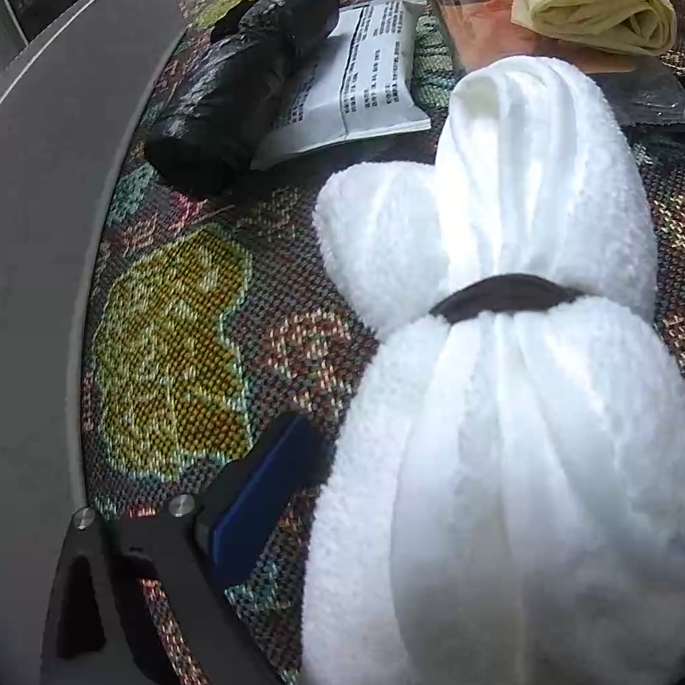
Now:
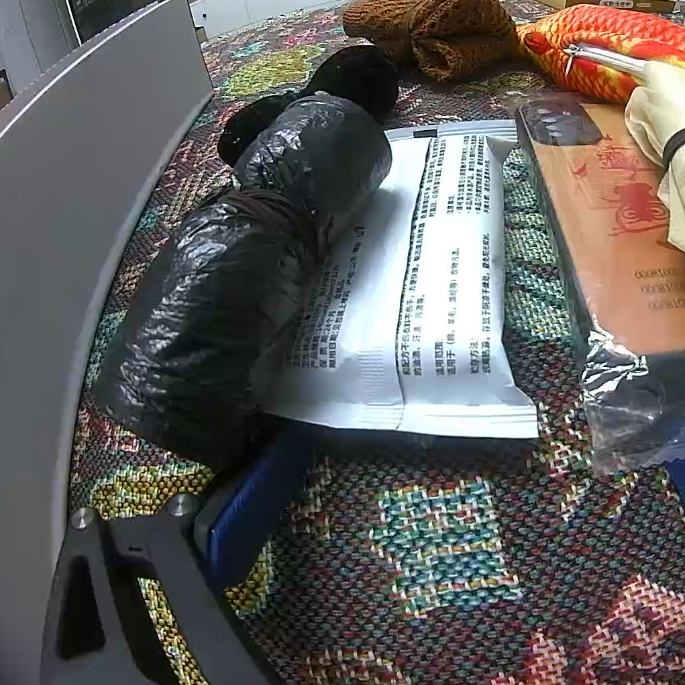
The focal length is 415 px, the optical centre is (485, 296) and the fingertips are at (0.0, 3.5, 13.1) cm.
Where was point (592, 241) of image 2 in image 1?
[475, 44]
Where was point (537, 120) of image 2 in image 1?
out of view
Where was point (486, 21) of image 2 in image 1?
out of view
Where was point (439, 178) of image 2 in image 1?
[368, 23]
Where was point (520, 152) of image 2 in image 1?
[433, 16]
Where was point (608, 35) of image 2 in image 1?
out of view
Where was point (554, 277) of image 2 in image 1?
[453, 76]
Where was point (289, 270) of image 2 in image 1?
[279, 64]
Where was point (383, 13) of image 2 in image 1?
out of view
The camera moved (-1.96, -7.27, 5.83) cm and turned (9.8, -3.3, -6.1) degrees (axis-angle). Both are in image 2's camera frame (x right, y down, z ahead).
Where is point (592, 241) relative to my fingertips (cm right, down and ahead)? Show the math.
In image 1: (475, 44)
Lens distortion: too large to triangulate
Estimated depth ≈ 13.7 cm
Right of the camera = (x - centre x) · depth / focal length = (592 - 485) · 13.7 / 415 = 3.5 cm
Down from the camera = (y - centre y) · depth / focal length = (241 - 296) · 13.7 / 415 = -1.8 cm
From the fingertips = (right, down, depth) - fingertips = (3.5, -1.8, 13.7) - (0.0, 3.5, 13.1) = (3.5, -5.3, 0.6) cm
Between the fingers? no
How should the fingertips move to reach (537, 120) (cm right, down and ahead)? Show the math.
In image 1: out of view, so can't triangulate
Estimated depth ≈ 19.5 cm
Right of the camera ≈ 2.6 cm
Down from the camera ≈ -8.9 cm
From the fingertips = (right, down, depth) - fingertips = (2.6, -8.9, 19.5) - (0.0, 3.5, 13.1) = (2.6, -12.4, 6.4) cm
Between the fingers? no
